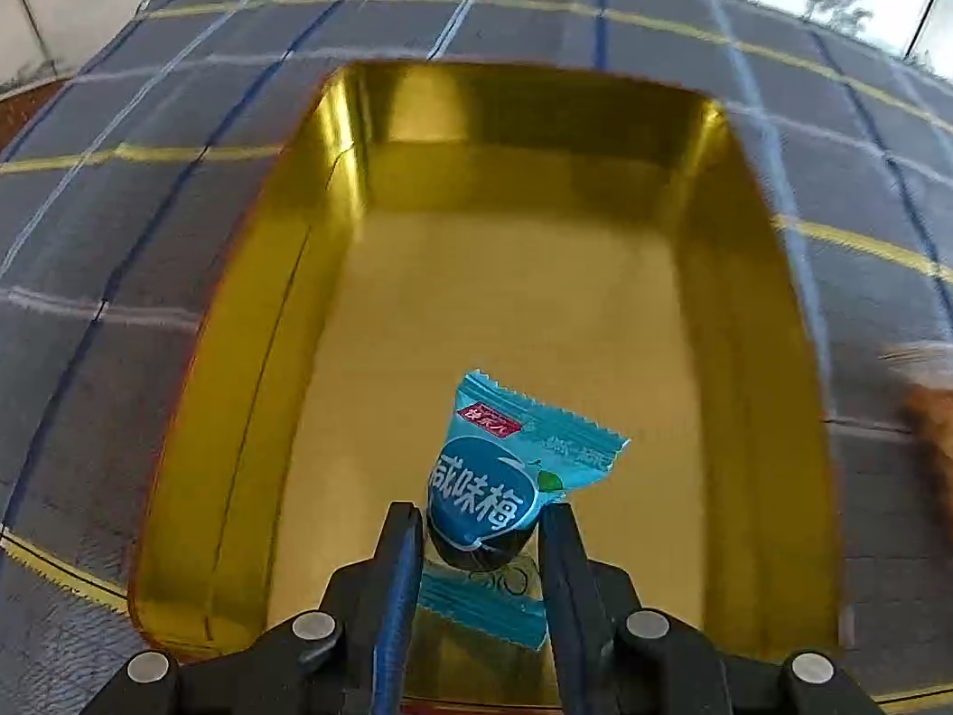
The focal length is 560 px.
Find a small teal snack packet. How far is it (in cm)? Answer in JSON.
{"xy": [517, 455], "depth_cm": 11.3}
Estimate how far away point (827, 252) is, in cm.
23.1
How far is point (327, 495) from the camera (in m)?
0.171
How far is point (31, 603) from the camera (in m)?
0.142
